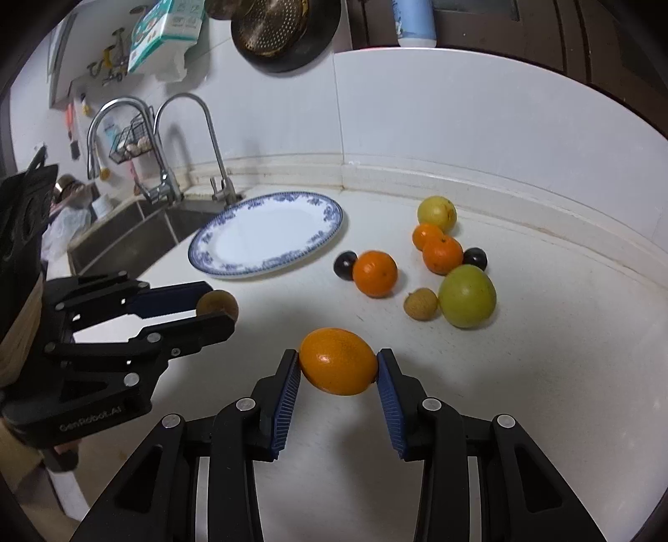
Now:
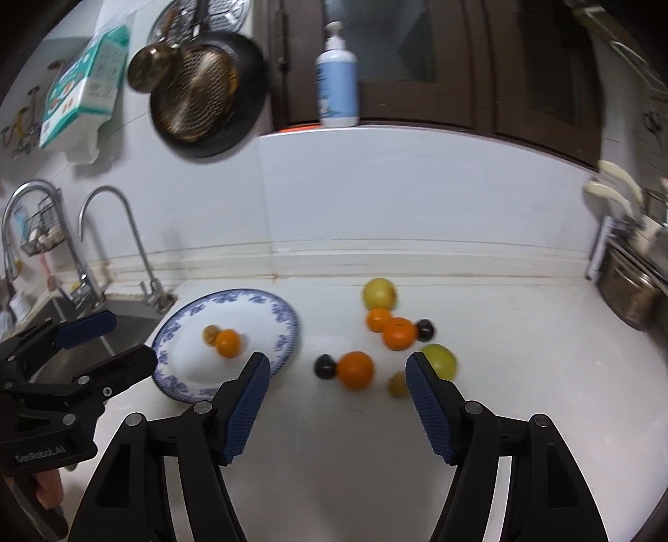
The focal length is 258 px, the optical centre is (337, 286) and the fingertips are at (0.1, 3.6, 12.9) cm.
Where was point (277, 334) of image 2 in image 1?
[317, 229]
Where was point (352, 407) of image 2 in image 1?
[356, 313]
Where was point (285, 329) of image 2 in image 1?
[327, 226]
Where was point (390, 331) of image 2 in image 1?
[432, 246]
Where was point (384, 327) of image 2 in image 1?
[427, 241]
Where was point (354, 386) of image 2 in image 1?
[365, 288]
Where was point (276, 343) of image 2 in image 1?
[311, 237]
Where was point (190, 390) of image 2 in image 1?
[215, 262]
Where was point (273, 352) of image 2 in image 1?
[305, 243]
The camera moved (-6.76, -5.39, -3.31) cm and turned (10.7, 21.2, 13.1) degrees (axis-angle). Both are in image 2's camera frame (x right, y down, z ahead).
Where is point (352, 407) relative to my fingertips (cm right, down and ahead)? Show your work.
In image 1: (356, 313)
Lens distortion: small
Without the rotation = (356, 313) rotated by (-10.7, -21.2, -13.1) degrees = (270, 371)
Disparity in x = 270 − 352 = -82 px
Pixels from centre = 270 − 337 = -67 px
Depth = (focal length × move right − pixels from centre × move ahead) ÷ disparity = (258 × (-6.76) − (-67) × (-3.31)) ÷ (-82) = (-1744.08 − 221.77) ÷ (-82) = -1965.85 ÷ (-82) = 24.0 cm
Right of the camera ≈ 1.5 cm
Down from the camera ≈ 12.3 cm
Offset = (right, down, depth) − fingertips = (1.5, 12.3, 24.0) − (0.1, 3.6, 12.9) = (1.4, 8.7, 11.1) cm
Between the fingers? no
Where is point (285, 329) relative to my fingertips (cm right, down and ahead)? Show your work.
In image 1: (327, 226)
Lens distortion: small
Without the rotation = (327, 226) rotated by (-10.7, -21.2, -13.1) degrees = (218, 288)
Disparity in x = 218 − 285 = -67 px
Pixels from centre = 218 − 337 = -119 px
Depth = (focal length × move right − pixels from centre × move ahead) ÷ disparity = (258 × (-6.76) − (-119) × (-3.31)) ÷ (-67) = (-1744.08 − 393.89) ÷ (-67) = -2137.97 ÷ (-67) = 31.9 cm
Right of the camera ≈ -6.6 cm
Down from the camera ≈ 5.4 cm
Offset = (right, down, depth) − fingertips = (-6.6, 5.4, 31.9) − (0.1, 3.6, 12.9) = (-6.7, 1.8, 19.0) cm
Between the fingers? no
